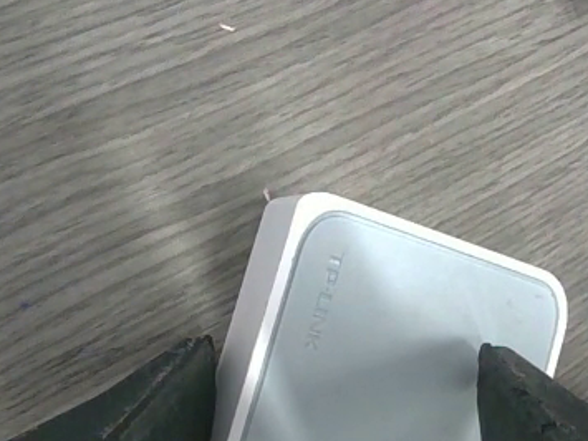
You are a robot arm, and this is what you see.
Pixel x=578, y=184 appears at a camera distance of 7 inches.
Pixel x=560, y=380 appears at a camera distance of 7 inches.
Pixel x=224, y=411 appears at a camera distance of 5 inches.
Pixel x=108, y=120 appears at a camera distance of 6 inches.
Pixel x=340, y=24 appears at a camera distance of 6 inches.
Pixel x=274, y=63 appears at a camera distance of 6 inches.
